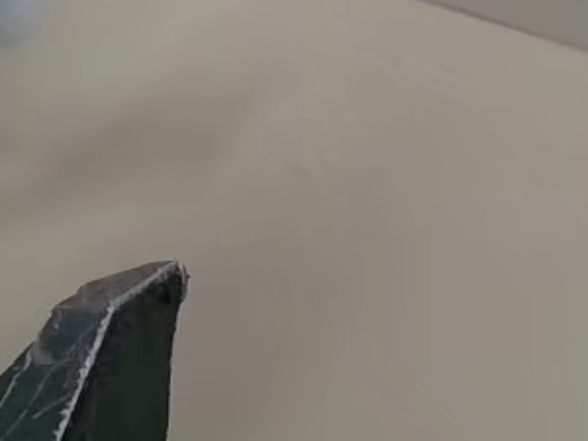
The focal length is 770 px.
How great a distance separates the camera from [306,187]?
262 millimetres

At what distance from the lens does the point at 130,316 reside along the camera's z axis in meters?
0.083

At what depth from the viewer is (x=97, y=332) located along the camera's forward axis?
0.075m

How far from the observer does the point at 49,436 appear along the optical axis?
0.064 metres

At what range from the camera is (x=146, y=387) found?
8.4 cm

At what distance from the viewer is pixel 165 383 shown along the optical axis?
3.69 inches
